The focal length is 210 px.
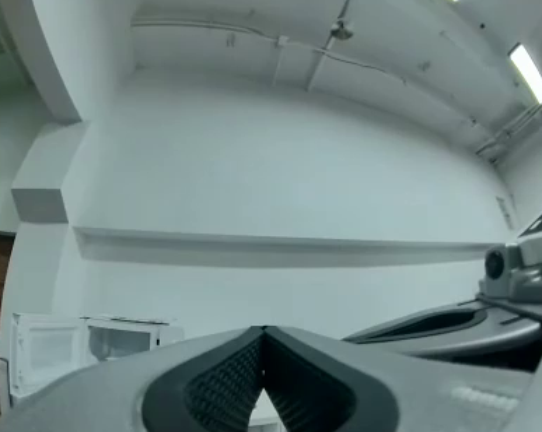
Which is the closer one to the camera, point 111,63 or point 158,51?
point 111,63

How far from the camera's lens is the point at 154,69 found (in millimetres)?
1700

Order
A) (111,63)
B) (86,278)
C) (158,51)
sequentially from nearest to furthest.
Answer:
(86,278) → (111,63) → (158,51)

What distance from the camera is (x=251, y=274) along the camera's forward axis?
4.130 ft

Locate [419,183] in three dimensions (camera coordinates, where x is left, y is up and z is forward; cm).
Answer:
(-147.8, 33.3, 185.6)

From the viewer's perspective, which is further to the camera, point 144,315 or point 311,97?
point 311,97

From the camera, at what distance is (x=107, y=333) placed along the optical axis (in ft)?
2.671

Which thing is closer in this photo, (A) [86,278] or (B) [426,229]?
(A) [86,278]

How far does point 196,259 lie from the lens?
1.222 m

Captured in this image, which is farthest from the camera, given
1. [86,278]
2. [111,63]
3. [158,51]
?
[158,51]

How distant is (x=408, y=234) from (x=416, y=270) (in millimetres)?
347

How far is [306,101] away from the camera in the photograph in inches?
76.48

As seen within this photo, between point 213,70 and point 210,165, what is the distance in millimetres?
1208

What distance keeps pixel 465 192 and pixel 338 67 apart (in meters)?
2.146

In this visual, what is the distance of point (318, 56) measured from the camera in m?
1.755

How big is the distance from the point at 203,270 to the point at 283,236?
1.706 ft

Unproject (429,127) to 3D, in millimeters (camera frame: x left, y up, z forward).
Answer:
(-2227, 1267, 2480)

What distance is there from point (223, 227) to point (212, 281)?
1.096ft

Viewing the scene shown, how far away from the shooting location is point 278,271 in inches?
51.31

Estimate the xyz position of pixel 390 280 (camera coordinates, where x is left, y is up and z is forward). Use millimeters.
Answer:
(-917, -489, 1458)

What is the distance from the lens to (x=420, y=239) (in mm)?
1540

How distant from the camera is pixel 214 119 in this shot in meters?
1.548

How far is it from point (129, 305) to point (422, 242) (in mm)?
2162
